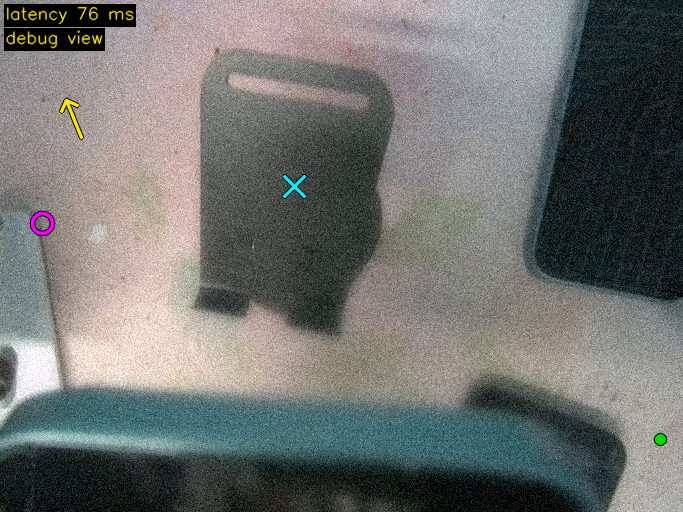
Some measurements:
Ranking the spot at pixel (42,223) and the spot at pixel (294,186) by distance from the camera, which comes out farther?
The spot at pixel (42,223)
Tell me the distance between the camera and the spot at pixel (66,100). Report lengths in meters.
Around 0.214 m
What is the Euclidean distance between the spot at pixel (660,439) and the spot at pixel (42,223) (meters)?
Around 0.322 m
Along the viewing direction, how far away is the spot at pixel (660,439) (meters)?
Around 0.221 m
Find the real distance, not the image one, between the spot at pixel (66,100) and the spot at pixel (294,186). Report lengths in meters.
Around 0.159 m
